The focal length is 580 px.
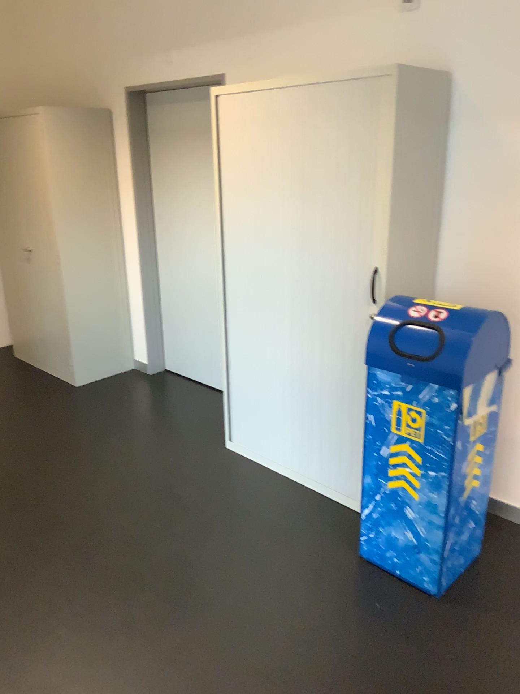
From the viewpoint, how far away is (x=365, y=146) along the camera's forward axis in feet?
7.38

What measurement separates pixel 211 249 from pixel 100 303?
1.00 metres

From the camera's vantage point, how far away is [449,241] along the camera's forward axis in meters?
2.53

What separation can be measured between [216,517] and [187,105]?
2.55 m

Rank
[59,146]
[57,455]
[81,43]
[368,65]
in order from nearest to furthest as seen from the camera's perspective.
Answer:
[368,65]
[57,455]
[59,146]
[81,43]

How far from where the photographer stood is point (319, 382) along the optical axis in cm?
271

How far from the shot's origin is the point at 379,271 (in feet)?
7.57

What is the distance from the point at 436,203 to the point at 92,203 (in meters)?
2.50

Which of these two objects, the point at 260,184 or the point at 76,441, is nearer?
the point at 260,184

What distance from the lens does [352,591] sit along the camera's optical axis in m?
2.21

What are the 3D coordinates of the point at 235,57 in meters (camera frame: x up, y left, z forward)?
(1.54, 0.13, 3.15)

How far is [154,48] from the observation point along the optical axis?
3596mm

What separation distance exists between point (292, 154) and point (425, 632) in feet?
6.35

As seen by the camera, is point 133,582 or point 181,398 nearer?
point 133,582

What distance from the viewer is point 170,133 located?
12.7 ft

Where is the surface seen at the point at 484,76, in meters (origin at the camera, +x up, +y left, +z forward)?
(1.05, -0.90, 2.30)

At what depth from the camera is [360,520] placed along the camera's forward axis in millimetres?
2402

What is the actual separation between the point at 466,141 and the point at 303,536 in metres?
1.82

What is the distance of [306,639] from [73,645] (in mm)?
795

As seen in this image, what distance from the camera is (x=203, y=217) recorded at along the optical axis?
12.5 feet

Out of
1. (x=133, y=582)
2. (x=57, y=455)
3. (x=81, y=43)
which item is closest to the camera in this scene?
(x=133, y=582)

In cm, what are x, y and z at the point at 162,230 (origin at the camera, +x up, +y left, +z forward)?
(79, 70, 417)

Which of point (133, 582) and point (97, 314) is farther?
point (97, 314)
